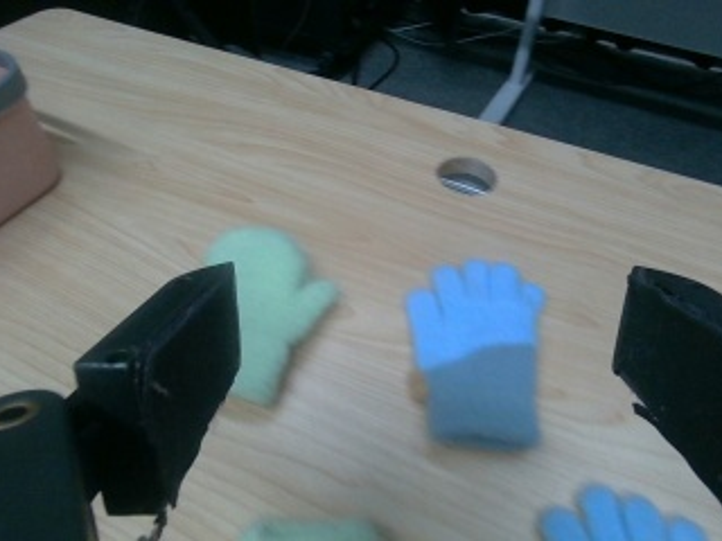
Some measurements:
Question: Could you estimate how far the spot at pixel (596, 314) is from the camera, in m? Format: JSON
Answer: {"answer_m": 0.312}

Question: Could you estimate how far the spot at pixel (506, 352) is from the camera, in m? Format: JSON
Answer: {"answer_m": 0.278}

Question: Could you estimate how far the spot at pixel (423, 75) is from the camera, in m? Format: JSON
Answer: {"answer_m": 1.687}

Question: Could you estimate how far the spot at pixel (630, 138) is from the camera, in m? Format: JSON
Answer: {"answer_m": 1.485}

